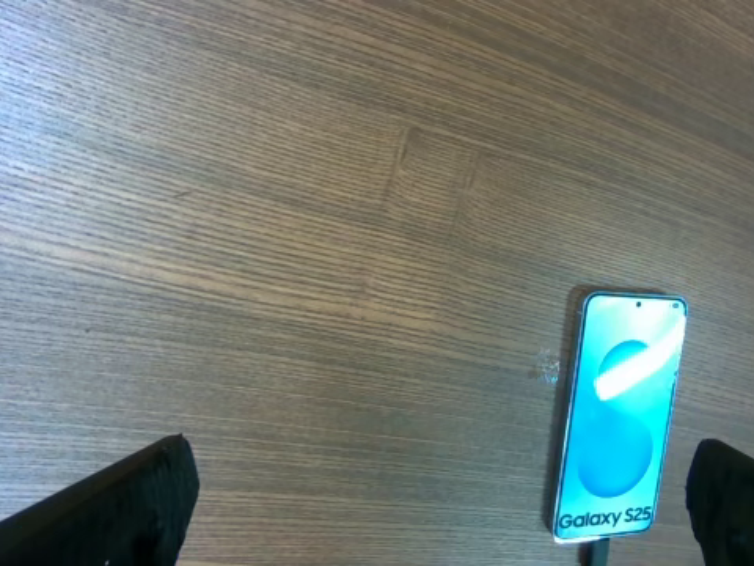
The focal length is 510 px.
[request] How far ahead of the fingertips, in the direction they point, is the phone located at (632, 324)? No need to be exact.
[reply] 18 cm
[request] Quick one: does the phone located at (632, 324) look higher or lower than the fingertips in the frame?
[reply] higher
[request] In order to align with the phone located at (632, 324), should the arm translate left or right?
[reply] right
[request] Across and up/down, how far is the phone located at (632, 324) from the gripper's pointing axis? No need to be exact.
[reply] 10 cm right, then 7 cm down
